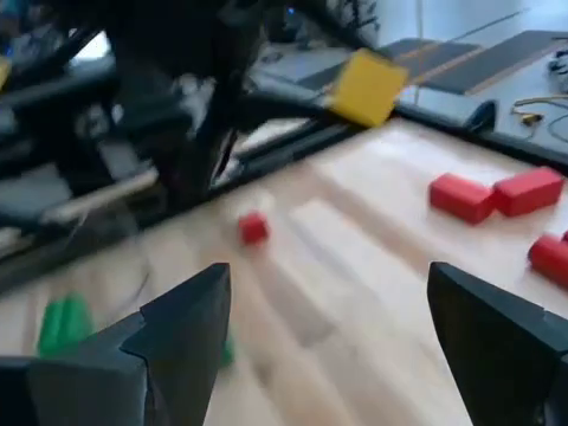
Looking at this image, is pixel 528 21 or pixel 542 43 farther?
pixel 528 21

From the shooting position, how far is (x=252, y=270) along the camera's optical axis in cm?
41.7

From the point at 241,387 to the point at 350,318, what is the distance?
0.109m

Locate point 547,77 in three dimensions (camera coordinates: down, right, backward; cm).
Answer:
(-99.5, 193.4, -274.0)

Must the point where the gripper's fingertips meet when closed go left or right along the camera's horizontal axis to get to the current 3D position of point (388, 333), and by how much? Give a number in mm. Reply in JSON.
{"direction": "right", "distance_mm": 75}

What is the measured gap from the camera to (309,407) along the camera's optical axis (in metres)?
0.281

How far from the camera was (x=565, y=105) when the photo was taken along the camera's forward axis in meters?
2.367

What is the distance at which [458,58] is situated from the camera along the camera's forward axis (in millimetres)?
3450

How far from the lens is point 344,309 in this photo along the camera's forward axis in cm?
34.8

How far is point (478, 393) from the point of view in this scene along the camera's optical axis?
0.080m

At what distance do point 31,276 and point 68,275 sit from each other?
1.94 inches

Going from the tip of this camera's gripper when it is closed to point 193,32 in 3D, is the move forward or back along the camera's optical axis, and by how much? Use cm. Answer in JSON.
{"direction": "forward", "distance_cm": 9.4}

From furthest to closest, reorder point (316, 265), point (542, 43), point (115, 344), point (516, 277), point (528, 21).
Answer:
point (528, 21) → point (542, 43) → point (316, 265) → point (516, 277) → point (115, 344)

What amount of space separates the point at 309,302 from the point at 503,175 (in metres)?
0.291

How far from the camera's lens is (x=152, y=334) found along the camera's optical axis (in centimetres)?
6.6

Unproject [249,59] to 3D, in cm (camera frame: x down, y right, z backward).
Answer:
(-8.7, -2.0, -21.7)

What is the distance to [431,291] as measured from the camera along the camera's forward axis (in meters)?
0.102

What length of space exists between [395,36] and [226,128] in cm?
487.6

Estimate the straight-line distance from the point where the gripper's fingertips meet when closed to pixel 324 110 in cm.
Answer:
13.7

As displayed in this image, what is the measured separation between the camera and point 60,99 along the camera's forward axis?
744mm

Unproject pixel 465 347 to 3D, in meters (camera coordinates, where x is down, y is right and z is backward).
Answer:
(0.030, 0.041, -0.084)

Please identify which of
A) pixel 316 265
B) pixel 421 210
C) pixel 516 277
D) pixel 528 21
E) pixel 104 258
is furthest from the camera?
pixel 528 21

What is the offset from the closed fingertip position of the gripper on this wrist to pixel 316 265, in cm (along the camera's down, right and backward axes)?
(3.7, 2.2, -29.3)

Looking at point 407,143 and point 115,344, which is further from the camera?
point 407,143

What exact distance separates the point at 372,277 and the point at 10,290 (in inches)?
17.71

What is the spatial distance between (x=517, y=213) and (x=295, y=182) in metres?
0.281

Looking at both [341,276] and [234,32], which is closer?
[234,32]
